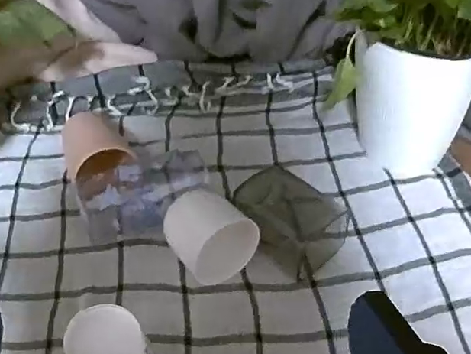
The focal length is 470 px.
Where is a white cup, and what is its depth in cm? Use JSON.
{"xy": [211, 237], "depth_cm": 37.1}
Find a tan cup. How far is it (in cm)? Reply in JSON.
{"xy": [92, 147], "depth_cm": 46.6}
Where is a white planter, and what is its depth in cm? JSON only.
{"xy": [411, 99], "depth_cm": 40.8}
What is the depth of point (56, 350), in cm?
37.4
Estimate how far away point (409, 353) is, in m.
0.081
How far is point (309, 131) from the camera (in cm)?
55.1
